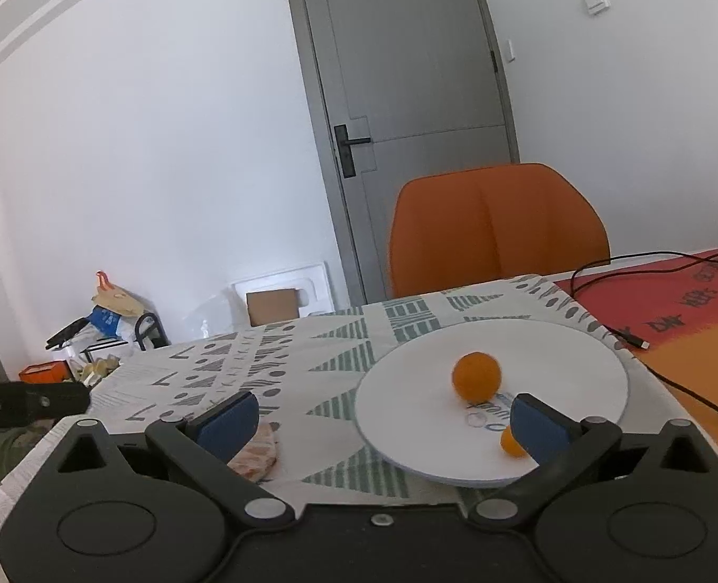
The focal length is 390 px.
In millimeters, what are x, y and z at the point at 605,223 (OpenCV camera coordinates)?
(779, -224, 1068)

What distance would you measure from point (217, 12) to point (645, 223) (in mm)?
1925

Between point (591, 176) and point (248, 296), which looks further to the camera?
point (248, 296)

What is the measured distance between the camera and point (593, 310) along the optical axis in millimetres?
421

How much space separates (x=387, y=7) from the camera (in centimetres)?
143.5

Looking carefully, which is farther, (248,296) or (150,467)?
(248,296)

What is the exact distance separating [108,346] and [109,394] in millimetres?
1564

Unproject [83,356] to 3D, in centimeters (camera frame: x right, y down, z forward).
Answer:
(-148.2, 33.4, 171.4)

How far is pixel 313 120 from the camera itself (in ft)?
5.236

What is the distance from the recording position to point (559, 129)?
1.207 meters

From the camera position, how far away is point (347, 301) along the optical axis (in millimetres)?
1839

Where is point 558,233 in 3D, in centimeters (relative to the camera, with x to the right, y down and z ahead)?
(42.1, -12.5, 75.5)

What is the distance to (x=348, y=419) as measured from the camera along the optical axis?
12.82 inches

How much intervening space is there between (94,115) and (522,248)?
6.753 ft

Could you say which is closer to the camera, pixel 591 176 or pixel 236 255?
pixel 591 176

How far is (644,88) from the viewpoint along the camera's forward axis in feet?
2.262

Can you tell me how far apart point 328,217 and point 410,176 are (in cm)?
40.5

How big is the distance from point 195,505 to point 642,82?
1.111 m

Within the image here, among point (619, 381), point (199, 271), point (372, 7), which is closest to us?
point (619, 381)

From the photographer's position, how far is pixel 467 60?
150.8 cm

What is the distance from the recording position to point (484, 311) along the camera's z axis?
0.465m

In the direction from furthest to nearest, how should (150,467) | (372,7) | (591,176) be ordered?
(372,7) → (591,176) → (150,467)

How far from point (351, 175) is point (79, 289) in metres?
1.630
